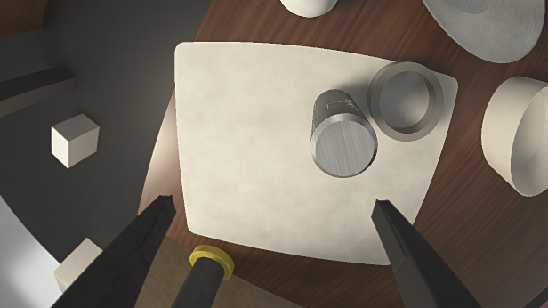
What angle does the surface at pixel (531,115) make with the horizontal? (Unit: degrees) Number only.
0
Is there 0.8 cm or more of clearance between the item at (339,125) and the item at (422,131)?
yep
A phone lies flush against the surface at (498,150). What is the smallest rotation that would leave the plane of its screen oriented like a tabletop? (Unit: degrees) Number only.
89
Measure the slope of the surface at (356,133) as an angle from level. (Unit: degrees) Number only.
0
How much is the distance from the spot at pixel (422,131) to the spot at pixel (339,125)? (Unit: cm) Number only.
16.4
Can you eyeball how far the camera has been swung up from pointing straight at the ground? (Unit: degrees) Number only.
25
